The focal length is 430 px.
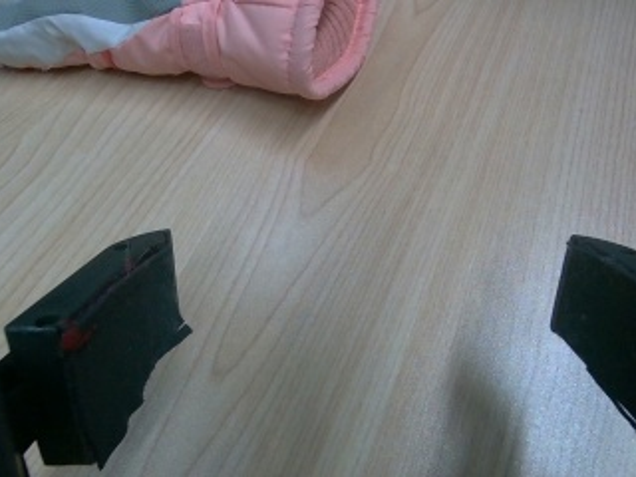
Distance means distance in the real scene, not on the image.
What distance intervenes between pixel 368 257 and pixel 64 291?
0.089 meters

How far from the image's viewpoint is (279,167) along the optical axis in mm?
163

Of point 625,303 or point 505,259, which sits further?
point 505,259

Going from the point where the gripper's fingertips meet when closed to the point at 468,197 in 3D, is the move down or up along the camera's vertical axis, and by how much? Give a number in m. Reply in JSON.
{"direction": "up", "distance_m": 0.022}

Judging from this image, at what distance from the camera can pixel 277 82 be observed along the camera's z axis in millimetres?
164

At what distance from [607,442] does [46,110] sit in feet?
0.780

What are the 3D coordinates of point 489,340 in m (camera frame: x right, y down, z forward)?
(0.049, 0.029, 0.121)

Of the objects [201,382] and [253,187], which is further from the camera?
[253,187]

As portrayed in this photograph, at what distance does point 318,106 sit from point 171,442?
0.132 metres

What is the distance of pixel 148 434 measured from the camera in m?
0.116

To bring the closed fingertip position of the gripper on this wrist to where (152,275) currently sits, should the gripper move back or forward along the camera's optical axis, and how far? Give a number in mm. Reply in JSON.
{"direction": "back", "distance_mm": 27}

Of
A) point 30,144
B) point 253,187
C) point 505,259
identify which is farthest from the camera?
point 30,144

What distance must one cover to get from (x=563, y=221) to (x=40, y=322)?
0.144 metres

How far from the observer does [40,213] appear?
0.161 m

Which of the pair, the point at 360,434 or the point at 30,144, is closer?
the point at 360,434

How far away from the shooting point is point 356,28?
0.587 ft

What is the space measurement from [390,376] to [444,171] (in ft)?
0.251

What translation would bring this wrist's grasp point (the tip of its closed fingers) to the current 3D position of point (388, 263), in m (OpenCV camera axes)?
(0.011, 0.000, 0.024)

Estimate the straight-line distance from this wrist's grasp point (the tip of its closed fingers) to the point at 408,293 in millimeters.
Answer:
26

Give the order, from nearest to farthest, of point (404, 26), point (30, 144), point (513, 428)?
1. point (513, 428)
2. point (30, 144)
3. point (404, 26)

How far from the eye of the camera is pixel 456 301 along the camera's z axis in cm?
12.8

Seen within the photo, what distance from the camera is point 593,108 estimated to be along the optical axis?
16.6 centimetres

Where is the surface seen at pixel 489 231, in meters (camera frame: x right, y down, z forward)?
(0.056, -0.002, 0.140)

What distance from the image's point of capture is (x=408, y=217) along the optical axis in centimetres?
14.6

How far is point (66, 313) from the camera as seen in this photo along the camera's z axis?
0.064 metres

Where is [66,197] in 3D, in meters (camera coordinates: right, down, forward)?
(-0.095, -0.015, 0.164)

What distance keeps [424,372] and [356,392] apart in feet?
0.064
